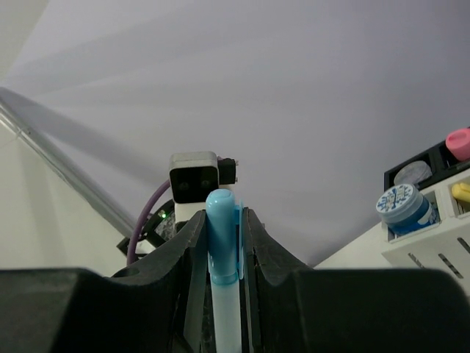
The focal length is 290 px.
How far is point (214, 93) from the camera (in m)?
0.663
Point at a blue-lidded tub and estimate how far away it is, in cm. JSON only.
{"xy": [404, 209], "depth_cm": 39.0}
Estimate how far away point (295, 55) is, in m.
0.615
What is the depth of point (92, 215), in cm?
85.3
